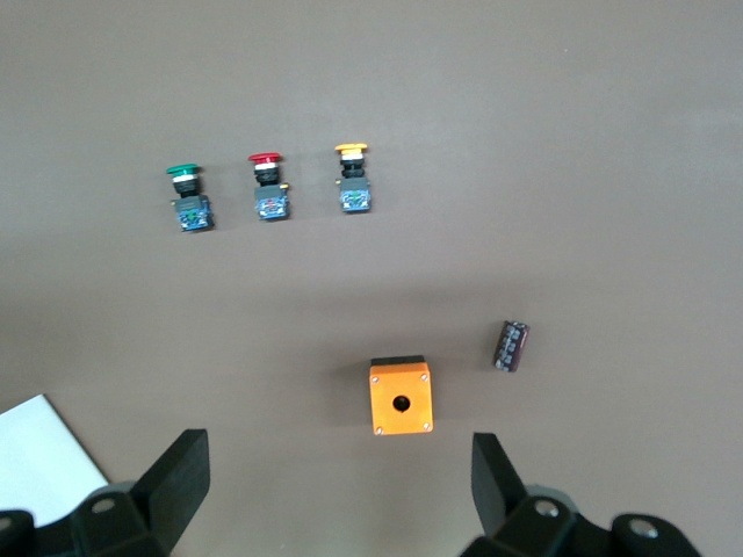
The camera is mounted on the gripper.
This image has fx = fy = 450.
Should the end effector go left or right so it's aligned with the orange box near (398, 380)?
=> Right.
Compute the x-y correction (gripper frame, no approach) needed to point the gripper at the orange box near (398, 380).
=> 4 cm to the right, 10 cm down.
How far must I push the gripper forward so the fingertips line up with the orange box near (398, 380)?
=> ~37 cm.
